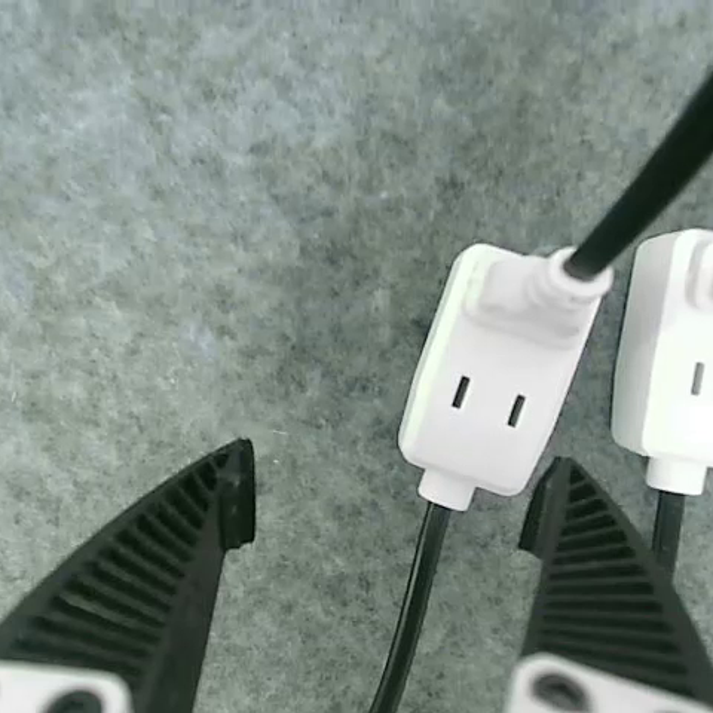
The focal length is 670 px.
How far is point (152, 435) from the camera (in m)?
0.162
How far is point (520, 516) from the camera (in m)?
0.161
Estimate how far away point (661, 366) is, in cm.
14.3
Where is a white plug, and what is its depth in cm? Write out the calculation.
Position in the image: (694, 357)
Edge pixels: (692, 230), (692, 493)
Apparent span = 493 - 230 = 263 px
Real span ≈ 5.8 cm
Depth = focal length · real span / apparent span = 670 · 5.8 / 263 = 14.8 cm
